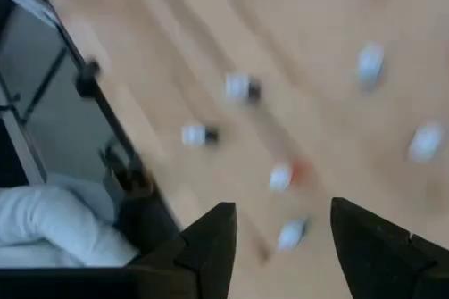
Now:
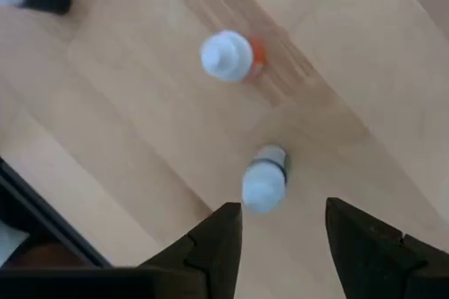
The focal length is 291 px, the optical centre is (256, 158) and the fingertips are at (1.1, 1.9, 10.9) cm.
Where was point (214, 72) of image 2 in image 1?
[272, 187]
